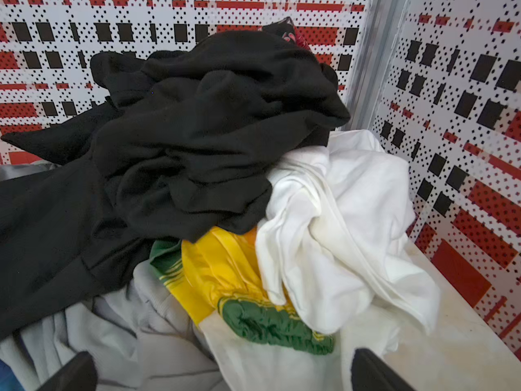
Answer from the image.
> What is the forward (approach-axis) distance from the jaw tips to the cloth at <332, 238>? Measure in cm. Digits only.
7.2
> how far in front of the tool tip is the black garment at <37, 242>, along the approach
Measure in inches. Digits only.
4.0
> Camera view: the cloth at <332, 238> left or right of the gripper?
right
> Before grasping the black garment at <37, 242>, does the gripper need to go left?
yes
